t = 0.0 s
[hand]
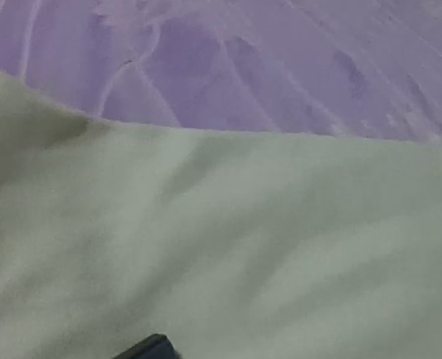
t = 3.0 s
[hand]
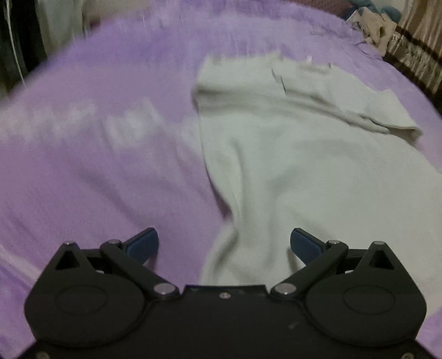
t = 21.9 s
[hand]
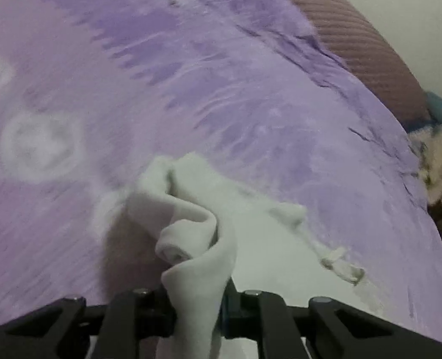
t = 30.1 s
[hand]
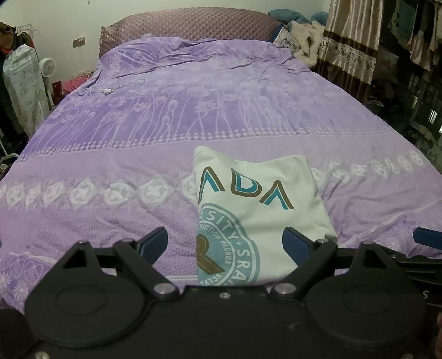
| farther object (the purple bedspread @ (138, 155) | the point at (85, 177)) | The purple bedspread @ (138, 155). |
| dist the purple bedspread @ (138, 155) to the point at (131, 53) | 125.2 centimetres. |
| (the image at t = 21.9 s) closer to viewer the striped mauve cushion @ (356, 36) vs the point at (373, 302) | The point at (373, 302). |
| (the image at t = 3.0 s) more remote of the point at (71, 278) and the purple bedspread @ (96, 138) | The purple bedspread @ (96, 138). |
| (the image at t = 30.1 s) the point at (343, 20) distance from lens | 126.5 centimetres. |
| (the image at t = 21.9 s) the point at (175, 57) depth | 51.9 centimetres. |
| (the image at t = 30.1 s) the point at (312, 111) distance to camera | 80.6 centimetres. |
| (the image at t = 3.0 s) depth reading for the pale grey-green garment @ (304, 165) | 20.9 centimetres. |
